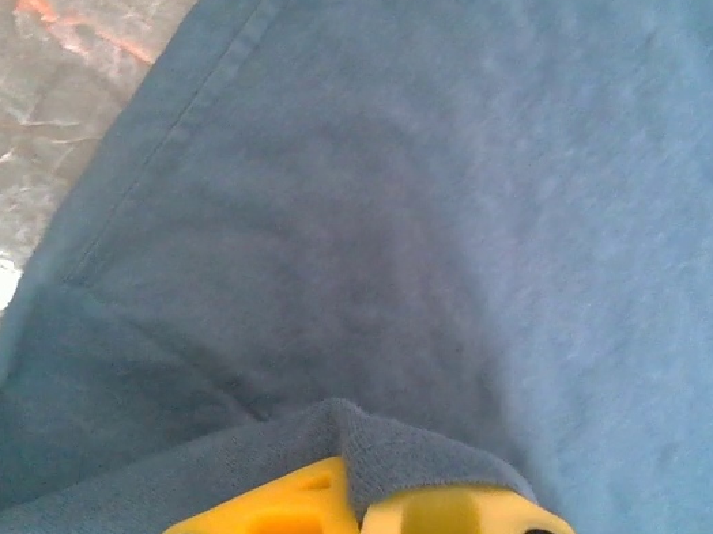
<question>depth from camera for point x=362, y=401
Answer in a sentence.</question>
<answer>Point x=362, y=401 sits about 18.3 centimetres away.</answer>
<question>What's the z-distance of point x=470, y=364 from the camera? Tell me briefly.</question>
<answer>Close to 19.2 centimetres.</answer>
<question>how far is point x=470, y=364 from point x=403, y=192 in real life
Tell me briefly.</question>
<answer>Approximately 6.7 centimetres.</answer>
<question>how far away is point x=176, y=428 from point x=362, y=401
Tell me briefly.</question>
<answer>Estimated: 6.1 centimetres.</answer>
